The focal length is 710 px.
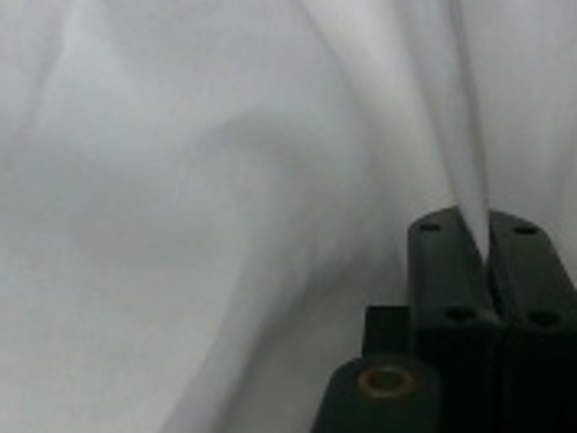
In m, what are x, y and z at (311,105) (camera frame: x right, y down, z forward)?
(0.006, -0.025, 0.164)

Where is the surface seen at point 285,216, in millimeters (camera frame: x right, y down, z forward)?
(0, 0, 152)

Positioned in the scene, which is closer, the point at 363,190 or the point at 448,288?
the point at 448,288

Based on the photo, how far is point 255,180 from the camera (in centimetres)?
15.9

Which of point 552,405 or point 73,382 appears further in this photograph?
point 73,382

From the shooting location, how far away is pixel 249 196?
15.7cm

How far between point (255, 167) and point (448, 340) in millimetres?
92

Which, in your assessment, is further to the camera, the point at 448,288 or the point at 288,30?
the point at 288,30

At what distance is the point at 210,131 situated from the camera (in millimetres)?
169

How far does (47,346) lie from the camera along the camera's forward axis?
0.511 feet

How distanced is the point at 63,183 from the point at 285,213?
0.185ft

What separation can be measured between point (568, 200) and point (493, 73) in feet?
0.12

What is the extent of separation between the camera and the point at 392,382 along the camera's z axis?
0.07 m

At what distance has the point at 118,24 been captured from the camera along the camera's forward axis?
0.18 m

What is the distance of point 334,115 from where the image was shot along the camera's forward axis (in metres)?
0.16

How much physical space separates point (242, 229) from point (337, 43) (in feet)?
0.16

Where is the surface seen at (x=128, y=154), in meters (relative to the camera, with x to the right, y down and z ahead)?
(-0.036, -0.014, 0.173)

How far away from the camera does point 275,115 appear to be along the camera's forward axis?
166 mm

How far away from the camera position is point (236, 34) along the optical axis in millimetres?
176

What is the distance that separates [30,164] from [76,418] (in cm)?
6.5
